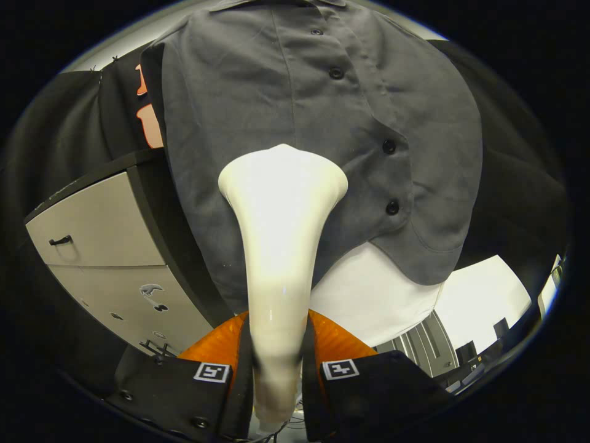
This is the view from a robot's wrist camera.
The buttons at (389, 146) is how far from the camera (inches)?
7.7

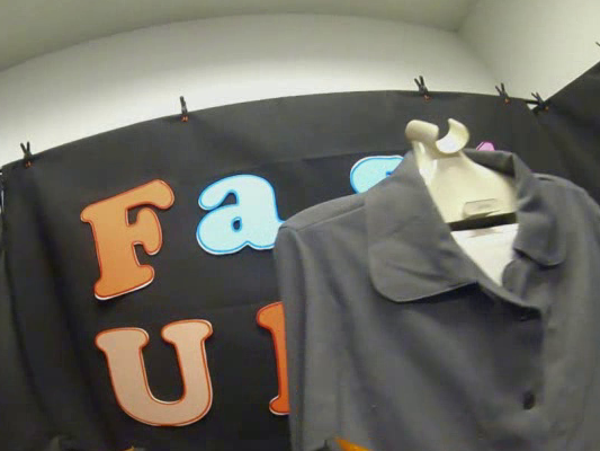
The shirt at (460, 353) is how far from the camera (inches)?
11.5

